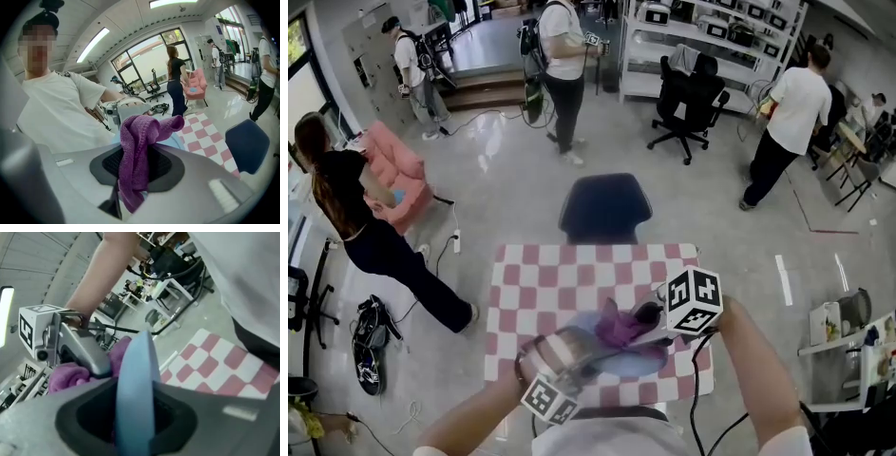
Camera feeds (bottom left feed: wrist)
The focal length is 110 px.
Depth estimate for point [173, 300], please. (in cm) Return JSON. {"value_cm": 288}
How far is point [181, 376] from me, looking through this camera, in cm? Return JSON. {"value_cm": 55}
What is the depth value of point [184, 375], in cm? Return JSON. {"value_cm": 53}
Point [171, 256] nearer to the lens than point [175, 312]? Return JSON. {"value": true}
